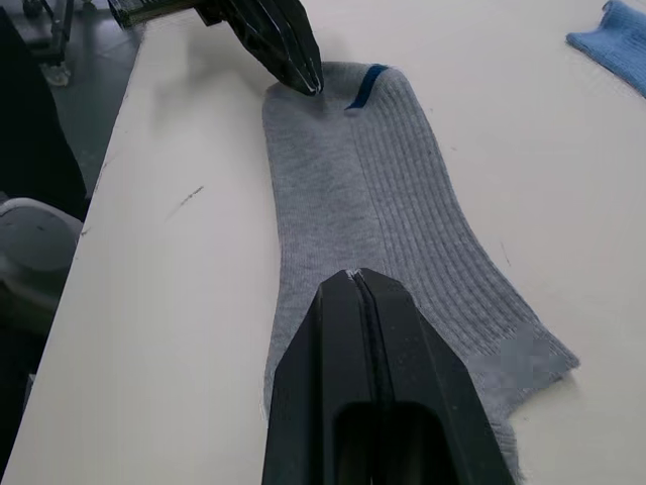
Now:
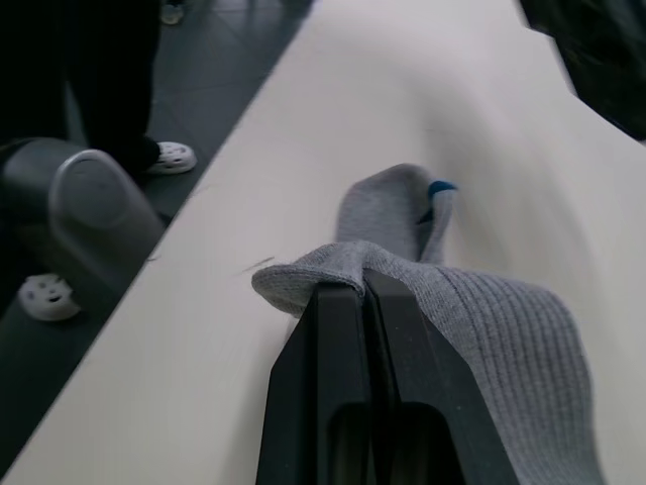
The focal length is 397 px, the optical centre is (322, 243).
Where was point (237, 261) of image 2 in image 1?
[170, 201]
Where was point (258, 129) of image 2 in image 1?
[148, 88]
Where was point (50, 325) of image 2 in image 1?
hidden
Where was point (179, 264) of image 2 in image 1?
[112, 226]
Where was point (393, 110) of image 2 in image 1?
hidden
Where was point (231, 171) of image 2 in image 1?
[134, 131]
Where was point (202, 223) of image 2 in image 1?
[122, 184]
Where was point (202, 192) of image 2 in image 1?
[111, 159]
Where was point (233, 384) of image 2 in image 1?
[208, 302]
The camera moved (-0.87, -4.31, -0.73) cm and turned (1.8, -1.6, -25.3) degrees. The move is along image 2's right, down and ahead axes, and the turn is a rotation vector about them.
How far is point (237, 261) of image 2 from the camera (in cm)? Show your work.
In image 1: (170, 201)
Lens distortion: small
With the camera's turn undone = (170, 201) rotated by (-1.8, 1.6, 25.3) degrees = (212, 156)
Parallax in y = 156 - 261 = -105 px
Pixels from centre = 156 - 243 = -87 px
Depth = (focal length · move down - pixels from centre · move ahead) / parallax = (397 · (-4.31) - (-87) · (-0.73)) / (-105) = (-1711.07 - 63.51) / (-105) = -1774.58 / (-105) = 16.9 cm
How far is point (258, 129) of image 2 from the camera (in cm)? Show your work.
In image 1: (148, 88)
Lens distortion: small
With the camera's turn undone = (148, 88) rotated by (-1.8, 1.6, 25.3) degrees = (241, 48)
Parallax in y = 48 - 129 = -81 px
Pixels from centre = 48 - 243 = -195 px
Depth = (focal length · move down - pixels from centre · move ahead) / parallax = (397 · (-4.31) - (-195) · (-0.73)) / (-81) = (-1711.07 - 142.35) / (-81) = -1853.42 / (-81) = 22.9 cm
